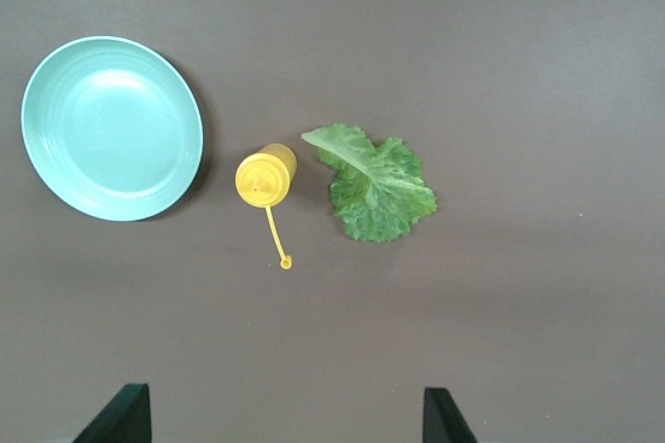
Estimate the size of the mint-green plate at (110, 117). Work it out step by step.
True size ≈ 19.8 cm
Opposite edges: (112, 38), (112, 219)
Size in pixels = 219 - 38 = 181 px
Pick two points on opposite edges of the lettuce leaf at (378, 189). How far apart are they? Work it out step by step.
True size ≈ 14.0 cm
Opposite edges: (351, 127), (399, 237)
Size in pixels = √((399 - 351)² + (237 - 127)²) = 120 px
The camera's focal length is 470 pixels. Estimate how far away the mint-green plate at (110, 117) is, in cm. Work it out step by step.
Distance from the camera = focal length · true size / size in pixels = 470 · 19.8 / 181 = 51.4 cm
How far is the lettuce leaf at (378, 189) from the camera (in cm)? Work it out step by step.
Distance from the camera = focal length · true size / size in pixels = 470 · 14.0 / 120 = 54.8 cm
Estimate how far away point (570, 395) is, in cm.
61.8
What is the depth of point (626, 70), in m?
0.513
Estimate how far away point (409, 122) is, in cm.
53.0
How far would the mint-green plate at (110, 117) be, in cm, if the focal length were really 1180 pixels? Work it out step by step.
Distance from the camera = focal length · true size / size in pixels = 1180 · 19.8 / 181 = 129.1 cm
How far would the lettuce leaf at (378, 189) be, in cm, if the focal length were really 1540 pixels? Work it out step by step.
Distance from the camera = focal length · true size / size in pixels = 1540 · 14.0 / 120 = 179.7 cm
